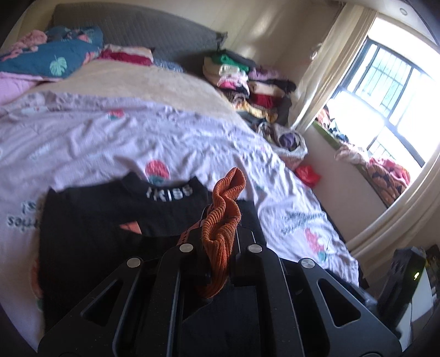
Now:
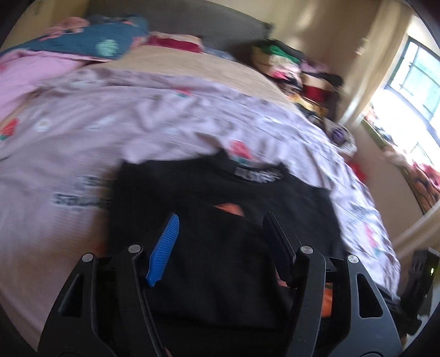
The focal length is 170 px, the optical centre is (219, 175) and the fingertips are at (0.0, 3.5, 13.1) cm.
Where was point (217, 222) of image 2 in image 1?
[117, 240]
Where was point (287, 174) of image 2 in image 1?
[201, 189]
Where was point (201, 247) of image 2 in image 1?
[103, 261]
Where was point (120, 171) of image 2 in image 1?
[48, 198]
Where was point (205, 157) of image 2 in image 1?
[117, 180]
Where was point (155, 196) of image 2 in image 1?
[70, 219]
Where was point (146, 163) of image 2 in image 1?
[66, 190]
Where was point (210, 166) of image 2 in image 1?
[121, 188]
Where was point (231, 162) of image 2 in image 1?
[142, 183]
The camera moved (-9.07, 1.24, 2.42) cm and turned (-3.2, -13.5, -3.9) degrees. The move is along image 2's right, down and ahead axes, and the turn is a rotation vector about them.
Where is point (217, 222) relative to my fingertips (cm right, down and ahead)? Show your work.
In image 1: (117, 240)
Lens distortion: too large to triangulate
Depth by eye ≈ 19.0 cm
Right of the camera ≈ -0.2 cm
Down from the camera ≈ 5.5 cm
Offset = (right, down, depth) - fingertips = (-0.2, 5.5, 19.0) - (0.0, 3.5, 13.1) = (-0.2, 2.0, 5.9) cm
Between the fingers? no
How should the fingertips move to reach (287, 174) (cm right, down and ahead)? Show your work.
In image 1: (201, 189)
Lens distortion: too large to triangulate
Depth by eye ≈ 31.6 cm
Right of the camera ≈ 13.4 cm
Down from the camera ≈ -0.1 cm
Offset = (right, down, depth) - fingertips = (13.4, -0.1, 31.6) - (0.0, 3.5, 13.1) = (13.4, -3.6, 18.5) cm
Between the fingers? no
